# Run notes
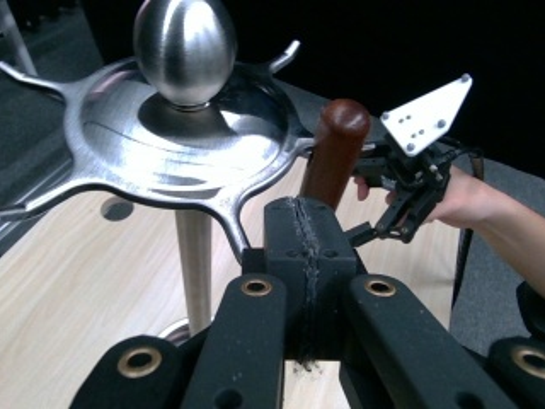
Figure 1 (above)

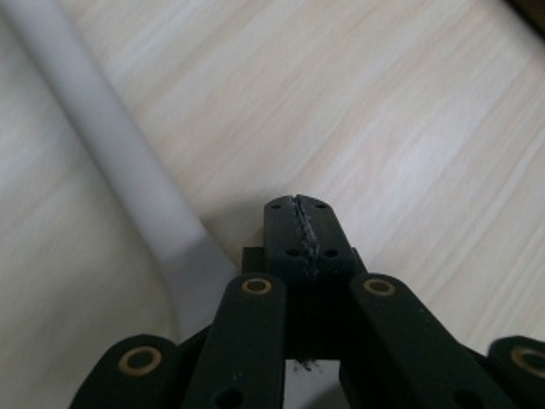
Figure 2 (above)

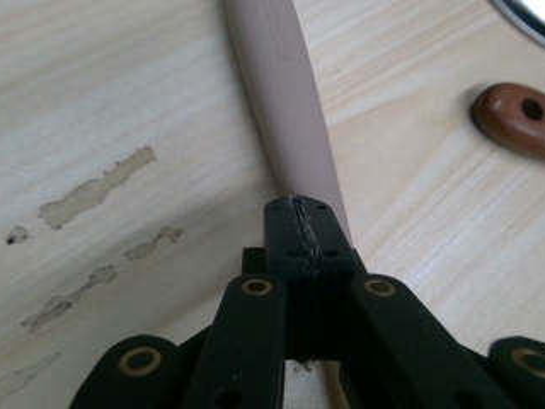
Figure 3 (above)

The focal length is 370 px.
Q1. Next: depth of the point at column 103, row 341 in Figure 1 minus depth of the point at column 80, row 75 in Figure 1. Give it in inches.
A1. -53.6 inches

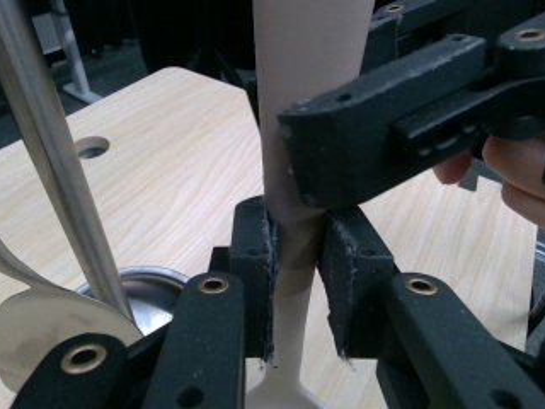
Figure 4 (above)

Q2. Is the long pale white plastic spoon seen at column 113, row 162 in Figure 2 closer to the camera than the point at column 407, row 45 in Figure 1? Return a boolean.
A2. True

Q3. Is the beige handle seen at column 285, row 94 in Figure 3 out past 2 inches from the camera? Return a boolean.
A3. True

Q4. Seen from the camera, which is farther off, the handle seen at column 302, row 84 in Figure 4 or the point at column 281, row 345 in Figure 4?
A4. The point at column 281, row 345 in Figure 4

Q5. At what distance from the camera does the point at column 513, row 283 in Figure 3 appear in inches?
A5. 5.6 inches

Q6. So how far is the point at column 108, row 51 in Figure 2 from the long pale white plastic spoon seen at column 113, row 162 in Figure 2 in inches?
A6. 1.2 inches

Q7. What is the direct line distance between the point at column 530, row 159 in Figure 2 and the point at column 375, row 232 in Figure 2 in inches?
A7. 2.9 inches

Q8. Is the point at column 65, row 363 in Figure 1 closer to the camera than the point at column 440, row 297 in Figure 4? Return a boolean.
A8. False

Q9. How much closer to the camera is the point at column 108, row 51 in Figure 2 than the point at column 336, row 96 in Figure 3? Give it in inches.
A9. 1.4 inches

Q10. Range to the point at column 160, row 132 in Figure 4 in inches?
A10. 20.0 inches

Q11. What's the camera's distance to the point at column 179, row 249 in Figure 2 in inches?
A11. 3.5 inches

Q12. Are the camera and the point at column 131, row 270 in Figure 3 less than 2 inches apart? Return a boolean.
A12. False

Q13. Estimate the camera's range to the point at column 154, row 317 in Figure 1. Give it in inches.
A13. 18.7 inches

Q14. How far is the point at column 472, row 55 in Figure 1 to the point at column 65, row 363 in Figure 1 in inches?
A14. 52.9 inches

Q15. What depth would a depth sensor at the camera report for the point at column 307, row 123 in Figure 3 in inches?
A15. 4.1 inches

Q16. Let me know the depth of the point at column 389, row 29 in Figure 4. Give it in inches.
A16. 4.1 inches

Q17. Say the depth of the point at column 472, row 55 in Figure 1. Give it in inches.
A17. 46.9 inches

